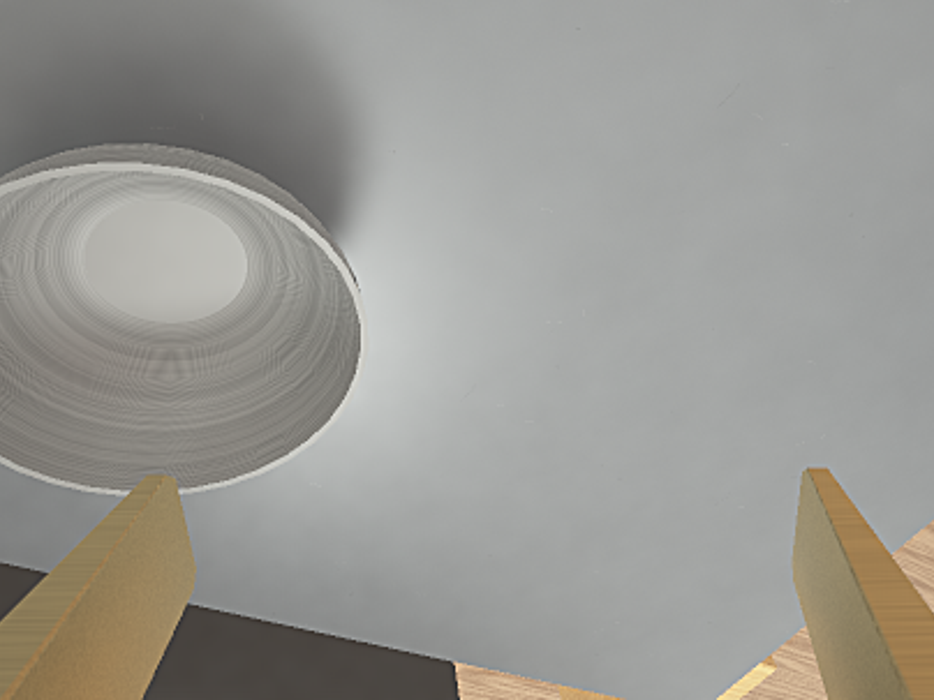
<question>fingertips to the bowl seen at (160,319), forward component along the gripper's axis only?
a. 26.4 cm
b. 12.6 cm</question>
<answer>a</answer>
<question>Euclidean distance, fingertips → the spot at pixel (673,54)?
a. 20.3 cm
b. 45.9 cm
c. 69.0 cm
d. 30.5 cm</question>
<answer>d</answer>
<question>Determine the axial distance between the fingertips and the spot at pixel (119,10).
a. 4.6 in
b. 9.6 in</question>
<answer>b</answer>
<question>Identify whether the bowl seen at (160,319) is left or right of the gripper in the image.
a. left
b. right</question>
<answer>a</answer>
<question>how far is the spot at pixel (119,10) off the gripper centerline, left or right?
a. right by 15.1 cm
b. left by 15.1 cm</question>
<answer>b</answer>
